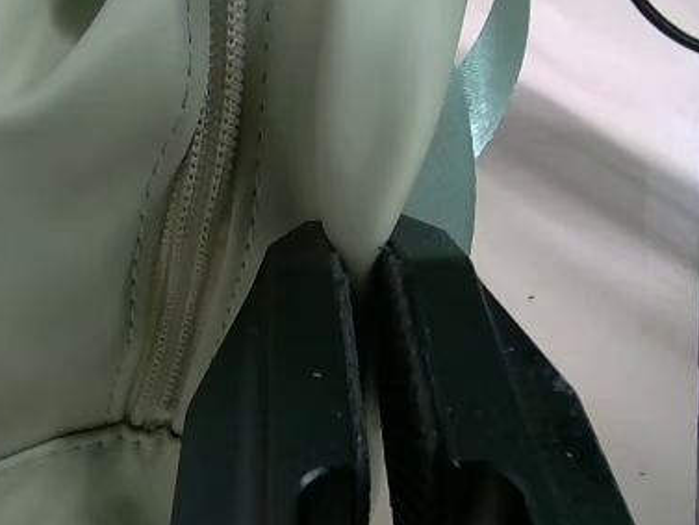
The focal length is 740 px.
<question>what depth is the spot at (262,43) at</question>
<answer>Around 0.093 m.</answer>
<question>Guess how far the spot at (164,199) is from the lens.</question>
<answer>Around 0.099 m.</answer>
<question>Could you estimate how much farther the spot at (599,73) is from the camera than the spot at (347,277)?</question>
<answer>Around 0.351 m.</answer>
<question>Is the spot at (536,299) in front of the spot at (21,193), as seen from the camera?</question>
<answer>No.</answer>
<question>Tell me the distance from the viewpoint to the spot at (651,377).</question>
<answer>Around 0.281 m.</answer>
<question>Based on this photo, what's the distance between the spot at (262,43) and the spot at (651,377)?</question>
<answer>Around 0.234 m.</answer>
